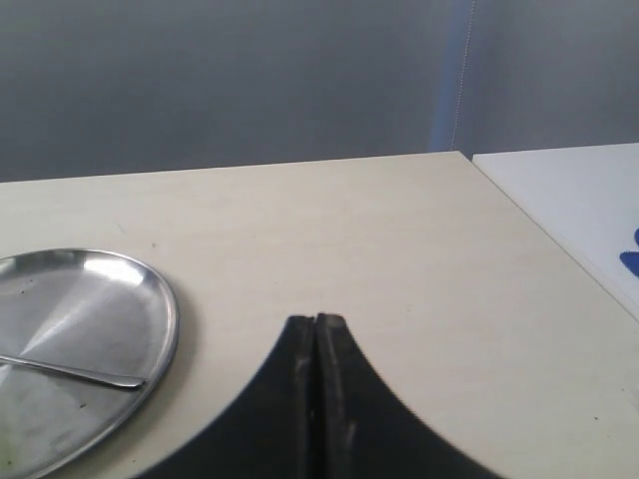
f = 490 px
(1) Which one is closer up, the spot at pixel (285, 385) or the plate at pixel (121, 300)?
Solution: The spot at pixel (285, 385) is closer to the camera.
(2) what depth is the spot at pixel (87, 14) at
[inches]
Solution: Close to 30.5 inches.
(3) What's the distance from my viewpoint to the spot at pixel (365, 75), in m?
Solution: I'd say 0.908 meters.
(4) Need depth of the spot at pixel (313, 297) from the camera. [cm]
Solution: About 46.6 centimeters.
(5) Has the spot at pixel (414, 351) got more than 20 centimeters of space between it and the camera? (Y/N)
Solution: Y
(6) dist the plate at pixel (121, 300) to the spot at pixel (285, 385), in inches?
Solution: 16.1 inches
